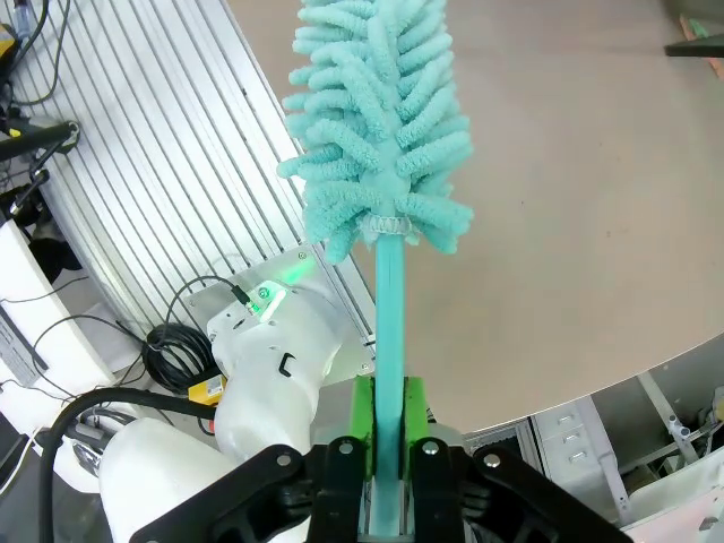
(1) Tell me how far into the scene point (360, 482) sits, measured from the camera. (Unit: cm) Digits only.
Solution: 9.1
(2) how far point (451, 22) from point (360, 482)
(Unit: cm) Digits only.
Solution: 36.0
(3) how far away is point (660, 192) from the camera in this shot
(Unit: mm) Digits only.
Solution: 351
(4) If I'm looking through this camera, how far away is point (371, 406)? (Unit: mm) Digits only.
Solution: 123
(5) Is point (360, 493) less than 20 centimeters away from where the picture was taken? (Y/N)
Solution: Y
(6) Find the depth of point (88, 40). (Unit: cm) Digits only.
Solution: 44.1
